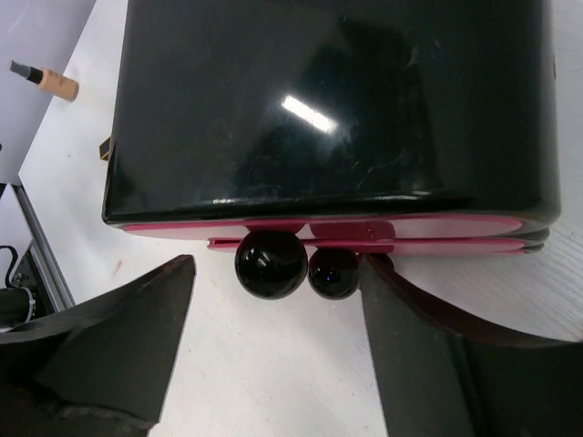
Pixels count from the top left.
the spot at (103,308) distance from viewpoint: 8.8 cm
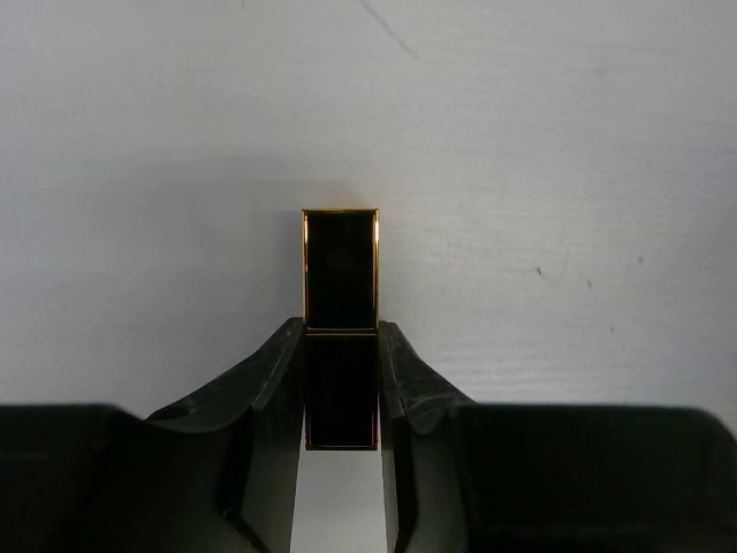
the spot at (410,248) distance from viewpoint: 15.0 cm
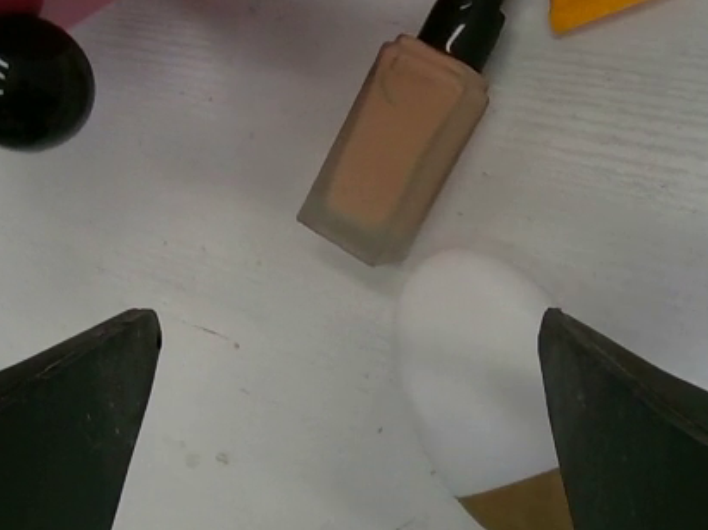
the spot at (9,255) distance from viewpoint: 31.7 cm
